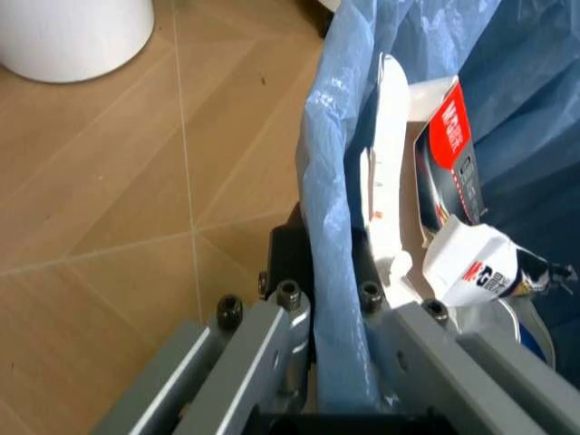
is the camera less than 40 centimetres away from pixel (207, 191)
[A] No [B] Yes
[A] No
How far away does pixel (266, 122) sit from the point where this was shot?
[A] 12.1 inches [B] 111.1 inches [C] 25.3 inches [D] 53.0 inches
[C] 25.3 inches
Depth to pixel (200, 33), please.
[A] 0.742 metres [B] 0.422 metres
[A] 0.742 metres
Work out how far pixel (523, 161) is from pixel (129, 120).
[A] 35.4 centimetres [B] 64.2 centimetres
[B] 64.2 centimetres
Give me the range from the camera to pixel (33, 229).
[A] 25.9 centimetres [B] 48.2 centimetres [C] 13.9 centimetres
[B] 48.2 centimetres
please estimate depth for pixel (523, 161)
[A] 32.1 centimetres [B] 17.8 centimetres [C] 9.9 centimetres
[B] 17.8 centimetres
